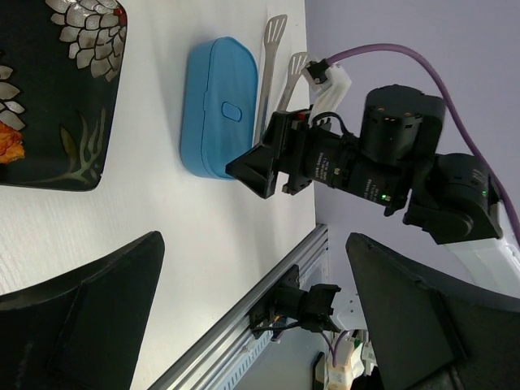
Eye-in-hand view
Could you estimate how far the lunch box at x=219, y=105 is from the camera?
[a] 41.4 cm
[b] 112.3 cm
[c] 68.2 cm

[a]

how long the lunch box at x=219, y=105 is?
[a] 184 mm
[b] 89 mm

[a]

